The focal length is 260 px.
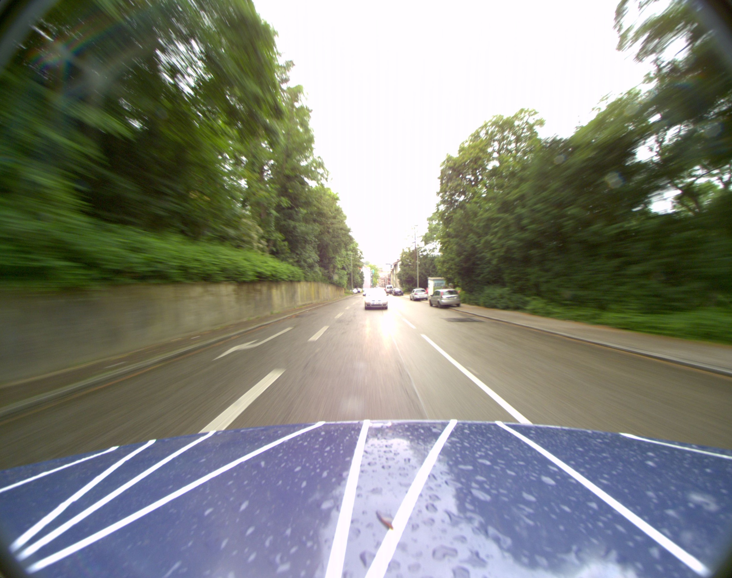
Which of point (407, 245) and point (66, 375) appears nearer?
point (66, 375)

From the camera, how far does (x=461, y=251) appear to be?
775 inches

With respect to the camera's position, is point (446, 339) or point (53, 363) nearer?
point (53, 363)

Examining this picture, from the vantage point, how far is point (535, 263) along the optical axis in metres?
12.2

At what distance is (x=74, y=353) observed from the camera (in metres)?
5.39

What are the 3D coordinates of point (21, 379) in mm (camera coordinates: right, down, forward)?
(-6112, 1544, 4547)

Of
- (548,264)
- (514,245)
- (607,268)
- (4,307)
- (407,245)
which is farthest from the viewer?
(407,245)

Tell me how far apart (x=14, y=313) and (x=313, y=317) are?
11.3m

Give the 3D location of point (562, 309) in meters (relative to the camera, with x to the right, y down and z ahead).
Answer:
(8.50, 0.78, 11.21)

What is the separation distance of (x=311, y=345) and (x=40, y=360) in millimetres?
5302

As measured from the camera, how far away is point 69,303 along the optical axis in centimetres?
537

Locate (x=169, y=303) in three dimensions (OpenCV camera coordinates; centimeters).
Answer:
(-617, 35, 800)

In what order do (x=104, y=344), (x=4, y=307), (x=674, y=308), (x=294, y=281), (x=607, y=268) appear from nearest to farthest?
(x=4, y=307)
(x=104, y=344)
(x=674, y=308)
(x=607, y=268)
(x=294, y=281)

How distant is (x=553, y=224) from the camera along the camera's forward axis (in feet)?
31.4

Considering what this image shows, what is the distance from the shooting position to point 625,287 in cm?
824

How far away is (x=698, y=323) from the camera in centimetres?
654

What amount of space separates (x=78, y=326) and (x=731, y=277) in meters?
14.4

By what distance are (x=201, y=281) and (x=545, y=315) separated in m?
14.9

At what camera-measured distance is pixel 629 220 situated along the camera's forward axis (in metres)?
7.82

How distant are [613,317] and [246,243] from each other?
665 inches

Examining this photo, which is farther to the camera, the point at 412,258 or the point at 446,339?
the point at 412,258

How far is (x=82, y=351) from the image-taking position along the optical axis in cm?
552

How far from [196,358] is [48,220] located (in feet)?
13.2
